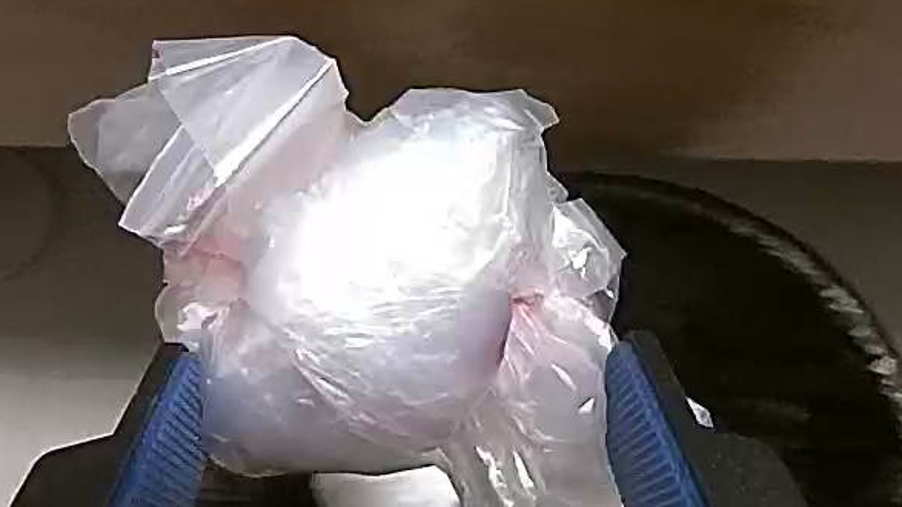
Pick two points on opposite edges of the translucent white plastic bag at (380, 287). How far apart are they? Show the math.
Actual size: about 5.1 cm
Opposite edges: (318, 472), (447, 89)
Apparent size = sqrt((447 - 318)^2 + (472 - 89)^2) = 404 px
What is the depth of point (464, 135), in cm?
11.3
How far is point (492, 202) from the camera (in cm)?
11.0
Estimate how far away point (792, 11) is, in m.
0.236
